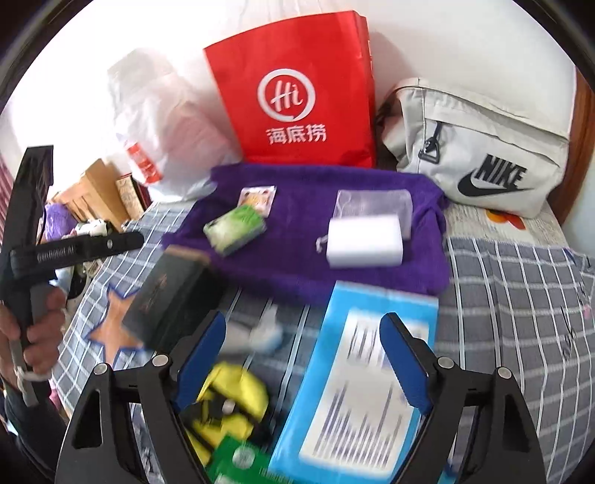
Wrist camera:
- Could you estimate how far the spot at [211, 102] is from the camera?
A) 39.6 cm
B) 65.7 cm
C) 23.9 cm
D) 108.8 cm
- A
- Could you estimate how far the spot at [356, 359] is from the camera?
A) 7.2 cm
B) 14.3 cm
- B
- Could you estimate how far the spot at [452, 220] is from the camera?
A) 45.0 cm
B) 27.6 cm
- B
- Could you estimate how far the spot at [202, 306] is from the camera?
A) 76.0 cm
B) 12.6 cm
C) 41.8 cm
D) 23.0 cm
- D
